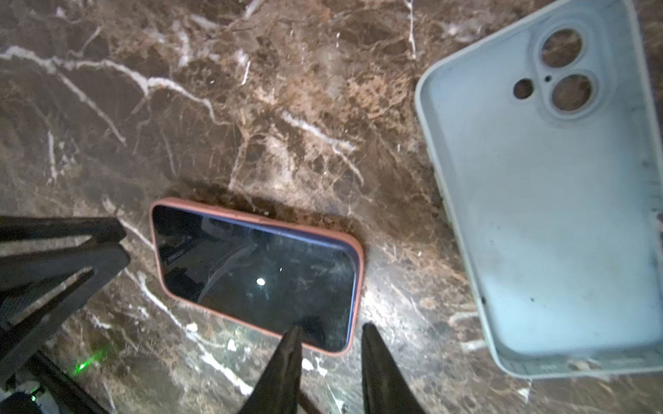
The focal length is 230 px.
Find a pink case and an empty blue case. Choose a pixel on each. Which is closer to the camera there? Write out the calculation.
Pink case: pixel (359, 286), depth ≈ 13.3 cm
Empty blue case: pixel (538, 215), depth ≈ 10.7 cm
Comparison: 10.7 < 13.3
Closer: empty blue case
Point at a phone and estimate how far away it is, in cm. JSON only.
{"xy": [258, 273], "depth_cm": 15.0}
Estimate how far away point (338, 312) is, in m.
0.139
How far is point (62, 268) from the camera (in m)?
0.116
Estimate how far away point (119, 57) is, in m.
0.163
